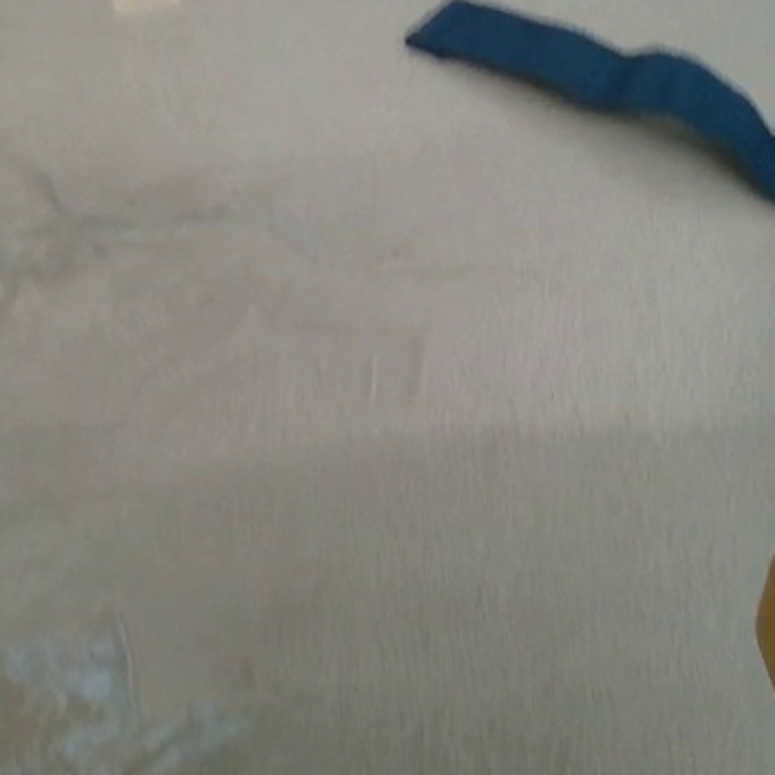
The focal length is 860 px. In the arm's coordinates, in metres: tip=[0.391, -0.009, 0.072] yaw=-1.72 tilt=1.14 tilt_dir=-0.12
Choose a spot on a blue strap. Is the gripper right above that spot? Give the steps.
Blue strap: at (725, 126)
Where the gripper would land: (343, 710)
Offset right in the picture ≈ 0.092 m
Offset up in the picture ≈ 0.122 m
Picture right, in the arm's axes = (cos(yaw), sin(yaw)) = (cos(-1.72), sin(-1.72)) = (-0.149, -0.989)
Picture up, in the arm's axes = (-sin(yaw), cos(yaw)) = (0.989, -0.149)
Move = offset right * picture right + offset up * picture up = 0.092 * (-0.149, -0.989) + 0.122 * (0.989, -0.149) = (0.107, -0.109) m
New position = tip + move = (0.391, -0.009) + (0.107, -0.109) = (0.498, -0.118) m
Length of the move = sqrt(0.107^2 + (-0.109)^2) = 0.153 m
Lined up (within 0.02 m)? 0.153 >= 0.02, so no
